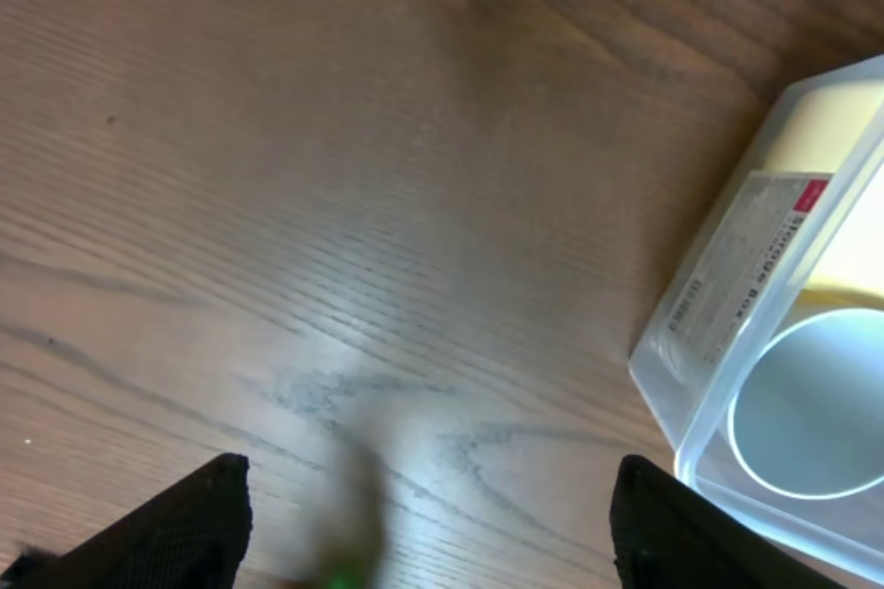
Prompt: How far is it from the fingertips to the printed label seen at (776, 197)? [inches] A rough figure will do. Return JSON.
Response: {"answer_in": 8}

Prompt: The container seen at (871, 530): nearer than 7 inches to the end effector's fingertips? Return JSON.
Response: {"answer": false}

